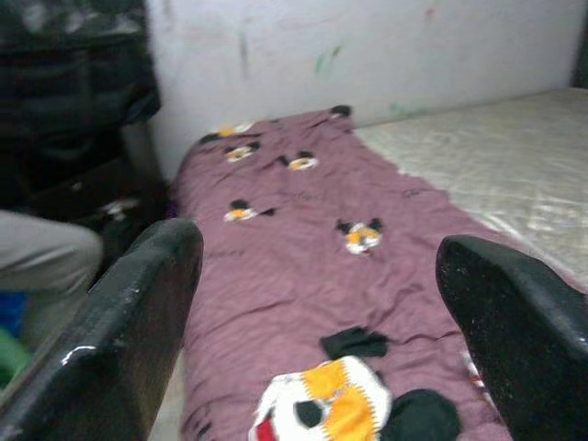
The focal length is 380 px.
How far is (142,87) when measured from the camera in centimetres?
96.9

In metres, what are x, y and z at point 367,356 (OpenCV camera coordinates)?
(0.096, 0.185, 0.513)

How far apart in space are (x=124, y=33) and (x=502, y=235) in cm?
120.6

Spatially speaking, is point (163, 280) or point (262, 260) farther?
point (262, 260)

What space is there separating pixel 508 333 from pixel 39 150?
112.3 cm

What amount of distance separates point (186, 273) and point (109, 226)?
1047 millimetres

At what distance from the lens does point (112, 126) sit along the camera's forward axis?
3.105ft

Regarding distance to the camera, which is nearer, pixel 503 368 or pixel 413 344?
pixel 503 368

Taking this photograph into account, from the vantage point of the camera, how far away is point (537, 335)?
0.210 feet

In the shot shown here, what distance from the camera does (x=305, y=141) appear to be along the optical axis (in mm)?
1300

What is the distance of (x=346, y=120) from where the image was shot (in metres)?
1.407

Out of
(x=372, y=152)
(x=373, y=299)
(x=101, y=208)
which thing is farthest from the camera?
(x=372, y=152)

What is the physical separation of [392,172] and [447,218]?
27.8 cm

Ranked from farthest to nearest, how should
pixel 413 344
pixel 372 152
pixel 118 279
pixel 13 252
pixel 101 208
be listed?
pixel 372 152 > pixel 101 208 > pixel 13 252 > pixel 413 344 > pixel 118 279

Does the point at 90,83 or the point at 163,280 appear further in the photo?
the point at 90,83

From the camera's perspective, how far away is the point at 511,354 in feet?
0.233

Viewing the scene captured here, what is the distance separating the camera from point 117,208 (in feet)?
3.498

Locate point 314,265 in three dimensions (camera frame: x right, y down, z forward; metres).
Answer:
(0.034, 0.084, 0.719)

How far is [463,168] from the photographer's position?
1.065 m

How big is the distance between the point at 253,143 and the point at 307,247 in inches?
23.96

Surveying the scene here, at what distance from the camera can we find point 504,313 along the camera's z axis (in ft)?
0.239

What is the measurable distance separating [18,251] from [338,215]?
2.166ft

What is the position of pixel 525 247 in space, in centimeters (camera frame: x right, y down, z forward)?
(43.8, 4.9, 71.7)
